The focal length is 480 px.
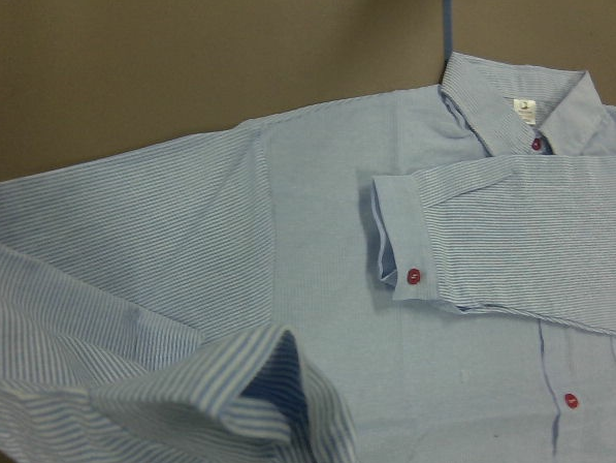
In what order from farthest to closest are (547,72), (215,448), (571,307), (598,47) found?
(598,47)
(547,72)
(571,307)
(215,448)

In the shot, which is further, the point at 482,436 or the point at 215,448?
the point at 482,436

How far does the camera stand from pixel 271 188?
1.199ft

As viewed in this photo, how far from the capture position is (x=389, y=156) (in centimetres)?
40.6

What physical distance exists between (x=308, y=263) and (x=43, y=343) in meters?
0.18

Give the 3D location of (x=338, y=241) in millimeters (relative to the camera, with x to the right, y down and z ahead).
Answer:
(24, 8, 375)

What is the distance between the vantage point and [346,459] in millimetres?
148

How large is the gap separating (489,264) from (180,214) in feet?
0.86

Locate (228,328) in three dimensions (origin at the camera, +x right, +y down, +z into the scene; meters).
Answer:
(-0.056, 0.068, 0.337)

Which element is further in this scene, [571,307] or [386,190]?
[571,307]

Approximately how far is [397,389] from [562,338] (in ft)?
0.57

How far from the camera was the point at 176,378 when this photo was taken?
176 millimetres

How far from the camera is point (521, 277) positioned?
42.4 centimetres

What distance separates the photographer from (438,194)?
41.1cm

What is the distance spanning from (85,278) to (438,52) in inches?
13.97

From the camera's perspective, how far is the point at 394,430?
0.36 metres

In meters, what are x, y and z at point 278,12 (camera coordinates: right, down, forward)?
(-0.025, -0.179, 0.397)

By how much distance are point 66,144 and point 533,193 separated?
0.39 metres

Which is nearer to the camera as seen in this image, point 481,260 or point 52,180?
point 52,180

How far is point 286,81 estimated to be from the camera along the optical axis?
38.8cm

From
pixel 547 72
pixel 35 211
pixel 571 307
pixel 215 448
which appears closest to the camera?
pixel 215 448

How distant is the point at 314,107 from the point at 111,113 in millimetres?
153

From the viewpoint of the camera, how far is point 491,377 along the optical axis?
15.56 inches
